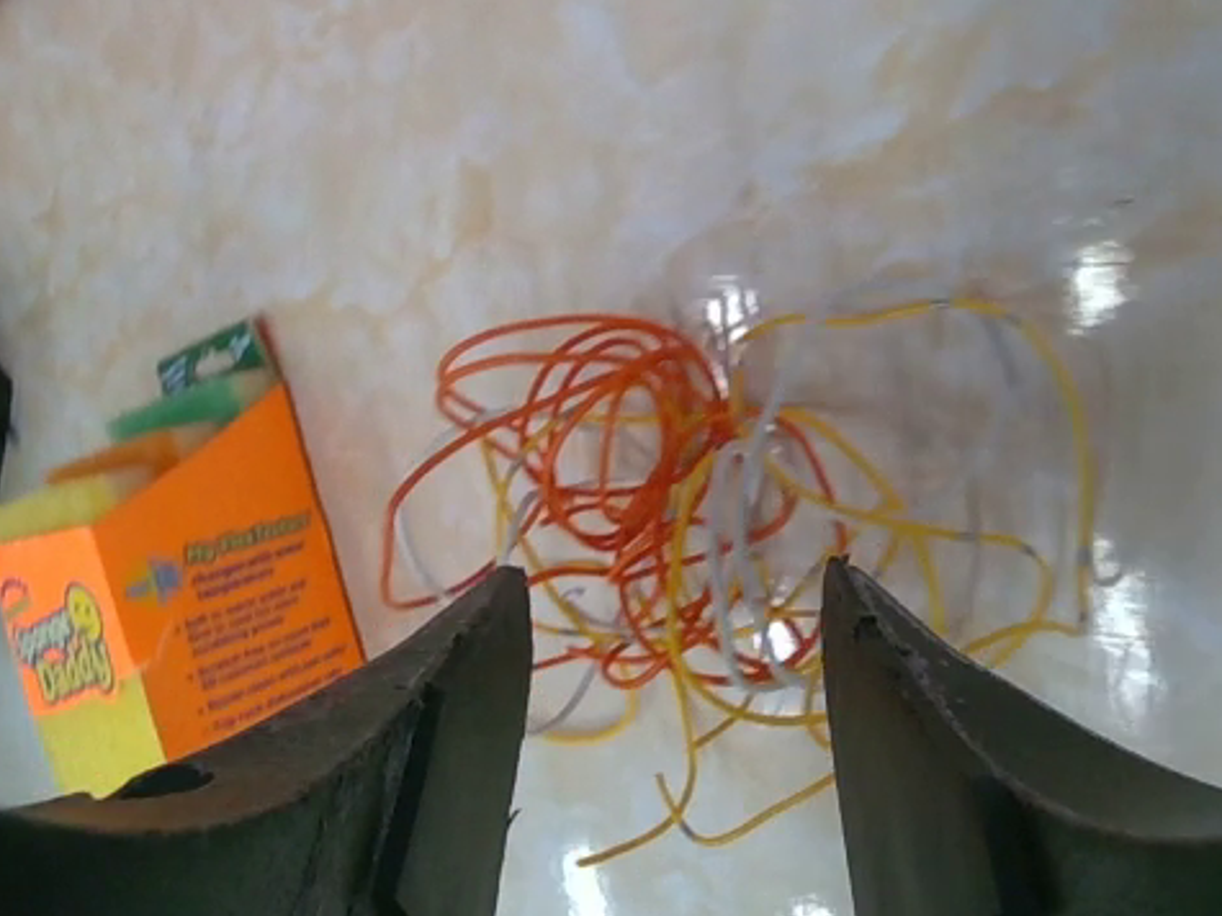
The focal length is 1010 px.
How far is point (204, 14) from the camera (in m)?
0.290
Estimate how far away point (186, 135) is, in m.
0.306
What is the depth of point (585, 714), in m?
0.264
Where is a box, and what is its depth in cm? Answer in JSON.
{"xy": [183, 616], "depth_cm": 26.6}
